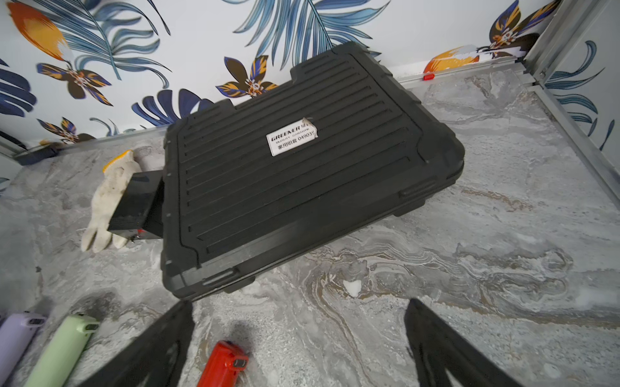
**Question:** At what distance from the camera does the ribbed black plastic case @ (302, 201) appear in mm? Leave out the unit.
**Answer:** 242

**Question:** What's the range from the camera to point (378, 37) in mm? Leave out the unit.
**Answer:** 374

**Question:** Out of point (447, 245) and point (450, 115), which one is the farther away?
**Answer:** point (450, 115)

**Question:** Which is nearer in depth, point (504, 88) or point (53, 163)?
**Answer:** point (504, 88)

